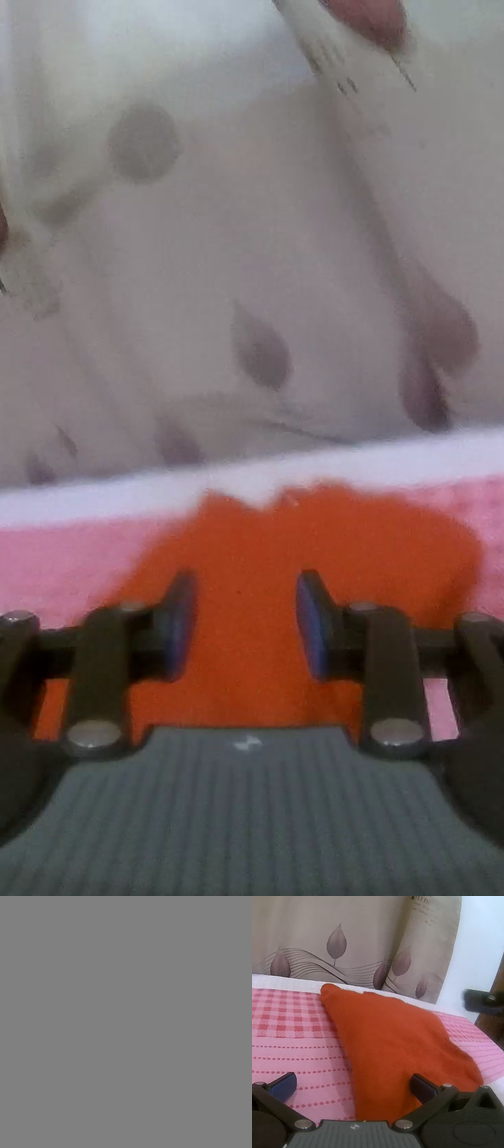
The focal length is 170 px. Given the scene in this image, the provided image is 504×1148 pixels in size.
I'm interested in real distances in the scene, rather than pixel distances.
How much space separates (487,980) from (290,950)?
83.7 centimetres

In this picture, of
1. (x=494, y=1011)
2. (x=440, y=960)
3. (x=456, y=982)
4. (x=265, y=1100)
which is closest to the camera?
(x=265, y=1100)

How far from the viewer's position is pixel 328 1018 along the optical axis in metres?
0.270

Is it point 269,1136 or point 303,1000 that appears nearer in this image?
point 269,1136

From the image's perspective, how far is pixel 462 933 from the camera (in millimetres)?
516

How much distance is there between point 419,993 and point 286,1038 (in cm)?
47.7

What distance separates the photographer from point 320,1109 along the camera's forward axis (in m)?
0.130

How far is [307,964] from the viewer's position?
39.1cm

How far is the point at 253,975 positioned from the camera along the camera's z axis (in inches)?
12.65

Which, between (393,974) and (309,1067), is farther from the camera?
(393,974)

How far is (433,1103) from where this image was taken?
0.076 m

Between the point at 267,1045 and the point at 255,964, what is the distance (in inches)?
11.04

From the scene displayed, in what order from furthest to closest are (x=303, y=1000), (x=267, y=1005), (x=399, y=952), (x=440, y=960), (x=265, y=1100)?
(x=440, y=960)
(x=399, y=952)
(x=303, y=1000)
(x=267, y=1005)
(x=265, y=1100)

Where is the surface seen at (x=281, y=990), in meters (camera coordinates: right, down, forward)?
(-0.190, -0.067, 0.300)

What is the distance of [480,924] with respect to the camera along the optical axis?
1.723ft

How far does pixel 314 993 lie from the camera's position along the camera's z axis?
33.7 cm

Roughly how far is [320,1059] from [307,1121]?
0.438 ft

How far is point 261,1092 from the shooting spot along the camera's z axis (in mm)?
70

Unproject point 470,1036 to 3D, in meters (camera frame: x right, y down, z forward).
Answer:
(0.267, 0.038, 0.443)

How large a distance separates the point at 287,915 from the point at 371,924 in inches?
8.38

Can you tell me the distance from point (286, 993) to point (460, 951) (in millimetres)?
592

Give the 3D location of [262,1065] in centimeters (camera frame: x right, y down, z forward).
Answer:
(-11.7, 4.4, 14.4)

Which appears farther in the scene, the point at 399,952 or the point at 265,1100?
the point at 399,952
